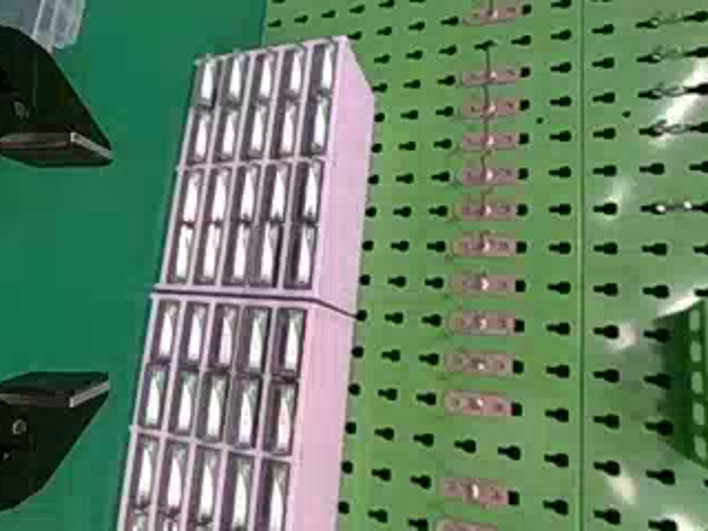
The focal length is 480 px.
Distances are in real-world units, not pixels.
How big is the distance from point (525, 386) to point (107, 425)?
491 millimetres

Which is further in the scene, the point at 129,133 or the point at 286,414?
the point at 129,133

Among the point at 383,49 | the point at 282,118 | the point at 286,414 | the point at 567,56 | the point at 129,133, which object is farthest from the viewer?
the point at 383,49

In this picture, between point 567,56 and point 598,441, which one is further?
point 567,56

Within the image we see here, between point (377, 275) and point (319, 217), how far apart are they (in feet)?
0.523

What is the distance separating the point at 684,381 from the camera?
1.738 ft

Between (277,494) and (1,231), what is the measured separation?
14.37 inches

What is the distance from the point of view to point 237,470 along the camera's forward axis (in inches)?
19.79

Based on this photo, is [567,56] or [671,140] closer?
[671,140]

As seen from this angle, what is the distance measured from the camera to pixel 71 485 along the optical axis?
47.4 centimetres

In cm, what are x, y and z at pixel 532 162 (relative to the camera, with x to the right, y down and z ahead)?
(23.1, -13.5, 64.6)

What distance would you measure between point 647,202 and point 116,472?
0.704 m

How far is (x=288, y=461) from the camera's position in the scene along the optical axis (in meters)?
0.490

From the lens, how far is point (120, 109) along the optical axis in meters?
0.530

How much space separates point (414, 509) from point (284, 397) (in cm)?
23.7

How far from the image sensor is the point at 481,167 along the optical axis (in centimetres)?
66.4

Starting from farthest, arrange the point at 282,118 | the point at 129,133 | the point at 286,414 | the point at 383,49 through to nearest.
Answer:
the point at 383,49 > the point at 282,118 > the point at 129,133 > the point at 286,414

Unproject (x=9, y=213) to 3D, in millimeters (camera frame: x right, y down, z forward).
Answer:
(-312, -47, 405)

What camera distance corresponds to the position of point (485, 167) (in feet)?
2.171

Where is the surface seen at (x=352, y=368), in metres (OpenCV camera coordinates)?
(-0.003, 0.140, 0.650)

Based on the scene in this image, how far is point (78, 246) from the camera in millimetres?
477

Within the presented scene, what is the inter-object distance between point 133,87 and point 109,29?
6.4cm

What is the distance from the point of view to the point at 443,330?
62.8 cm
